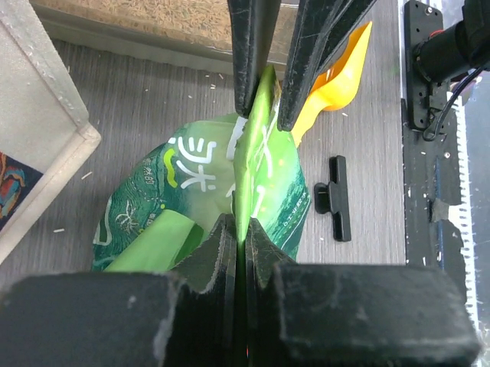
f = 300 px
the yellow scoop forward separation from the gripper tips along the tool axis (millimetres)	196
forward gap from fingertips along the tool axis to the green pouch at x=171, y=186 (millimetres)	24
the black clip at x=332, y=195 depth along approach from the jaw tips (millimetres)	123
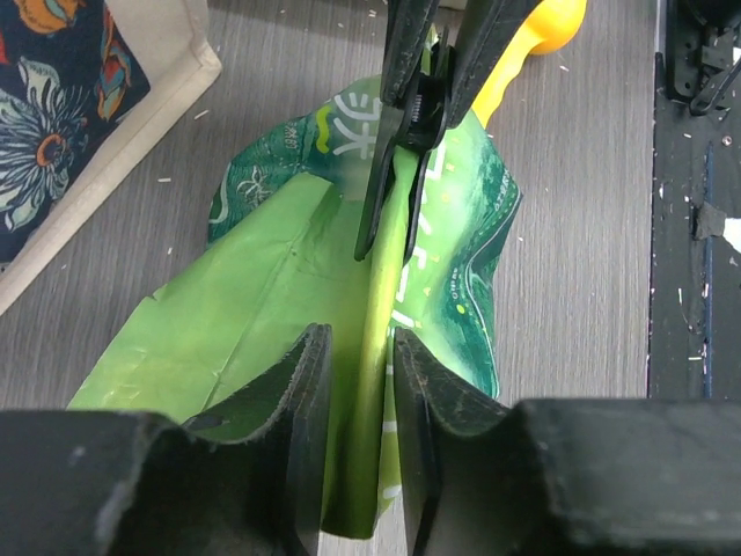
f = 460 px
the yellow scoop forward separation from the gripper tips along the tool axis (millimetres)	272
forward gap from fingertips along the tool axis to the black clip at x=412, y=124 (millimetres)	55
